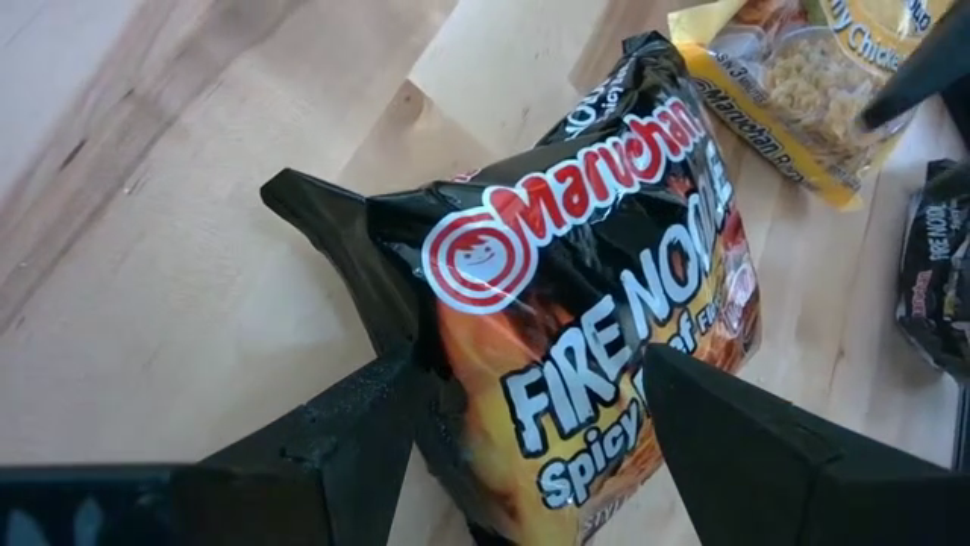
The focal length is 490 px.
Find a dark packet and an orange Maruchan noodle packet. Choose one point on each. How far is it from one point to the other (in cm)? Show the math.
Dark packet: at (934, 264), depth ≈ 29.5 cm
Orange Maruchan noodle packet: at (561, 258), depth ≈ 10.3 cm
Offset across the image ≈ 25.5 cm
Depth offset = 29.5 - 10.3 = 19.2 cm
Distance = sqrt(offset across the image^2 + depth offset^2) = sqrt(25.5^2 + 19.2^2) = 31.9 cm
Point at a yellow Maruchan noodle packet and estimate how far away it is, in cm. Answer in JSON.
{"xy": [793, 59], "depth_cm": 18.8}
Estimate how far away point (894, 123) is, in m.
0.221
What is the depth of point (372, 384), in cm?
8.2
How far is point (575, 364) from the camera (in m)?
0.103
